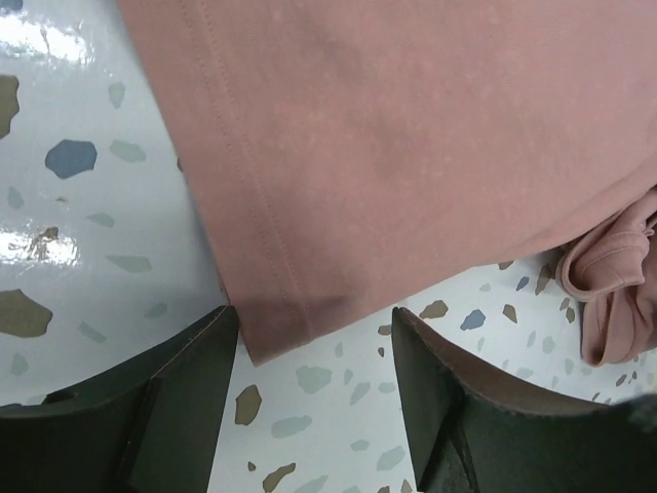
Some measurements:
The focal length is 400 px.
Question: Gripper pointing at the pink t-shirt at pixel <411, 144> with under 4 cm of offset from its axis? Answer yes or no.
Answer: no

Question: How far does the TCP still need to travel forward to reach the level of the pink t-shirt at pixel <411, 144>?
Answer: about 0.063 m

